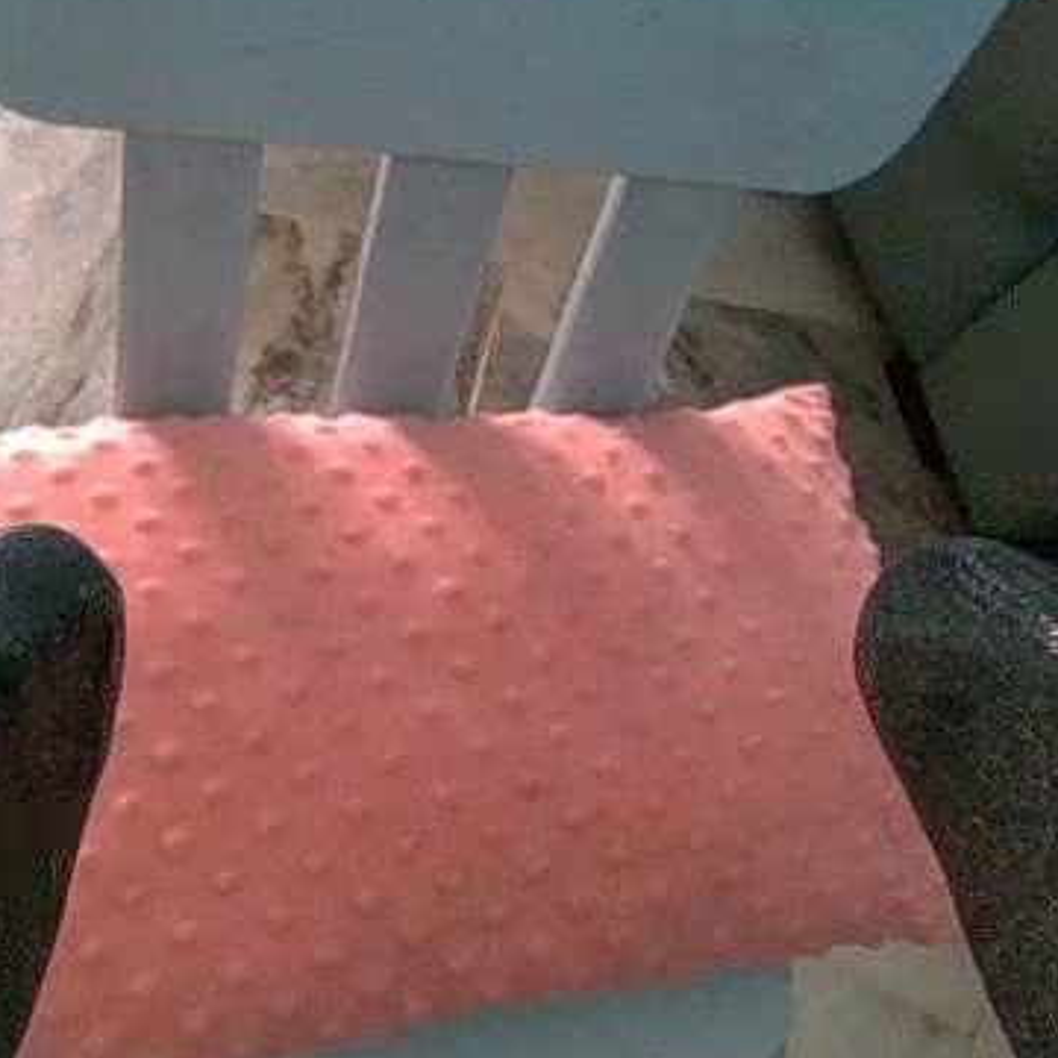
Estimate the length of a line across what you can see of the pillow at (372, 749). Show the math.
Actual size ≈ 20.9 cm
Edges: (306, 419), (427, 1018)
Size in the image = sqrt((427 - 306)^2 + (1018 - 419)^2) = 611 px
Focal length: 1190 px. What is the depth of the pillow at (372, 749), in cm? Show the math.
Distance = focal length * actual size / size in the image = 1190 * 20.9 / 611 = 40.7 cm
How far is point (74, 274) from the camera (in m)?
0.862
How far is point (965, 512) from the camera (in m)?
0.950
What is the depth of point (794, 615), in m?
0.433
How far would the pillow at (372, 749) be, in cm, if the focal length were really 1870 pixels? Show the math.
Distance = focal length * actual size / size in the image = 1870 * 20.9 / 611 = 64.0 cm
